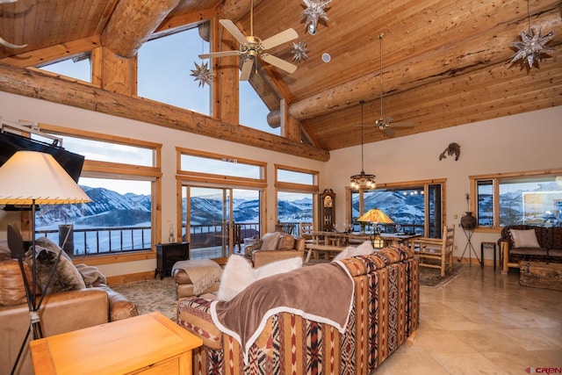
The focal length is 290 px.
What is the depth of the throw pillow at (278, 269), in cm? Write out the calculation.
Endpoints: (254, 273), (302, 261)
Physical size ≈ 34.6 cm
Size in pixels = √((302 - 254)² + (273 - 261)²) = 49 px
Distance = focal length · physical size / size in pixels = 290 · 34.6 / 49 = 204.8 cm
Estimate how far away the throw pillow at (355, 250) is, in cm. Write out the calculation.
Endpoints: (332, 259), (373, 249)
Physical size ≈ 39.2 cm
Size in pixels = √((373 - 332)² + (259 - 249)²) = 42 px
Distance = focal length · physical size / size in pixels = 290 · 39.2 / 42 = 270.7 cm
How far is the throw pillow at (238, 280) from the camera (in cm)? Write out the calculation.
Endpoints: (231, 254), (231, 299)
Physical size ≈ 31.1 cm
Size in pixels = 299 - 254 = 45 px
Distance = focal length · physical size / size in pixels = 290 · 31.1 / 45 = 200.4 cm
